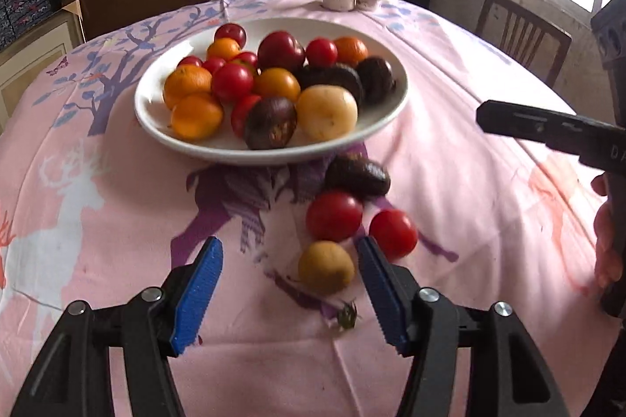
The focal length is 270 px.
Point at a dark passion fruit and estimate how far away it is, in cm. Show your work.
Location: (355, 173)
Edge pixels: (353, 196), (363, 155)
Apparent size = sqrt((363 - 353)**2 + (196 - 155)**2) = 42 px
Actual size ~ 2.5 cm
Distance from the camera = focal length * actual size / apparent size = 270 * 2.5 / 42 = 16.1 cm
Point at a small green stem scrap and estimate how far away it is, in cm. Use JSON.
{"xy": [347, 316], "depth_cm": 12.5}
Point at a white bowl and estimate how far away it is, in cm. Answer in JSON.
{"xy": [272, 156], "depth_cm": 15.5}
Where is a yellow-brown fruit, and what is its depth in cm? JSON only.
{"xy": [325, 267], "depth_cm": 12.6}
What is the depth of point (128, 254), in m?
0.15
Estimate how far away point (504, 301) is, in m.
0.12
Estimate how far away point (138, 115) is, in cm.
18.5
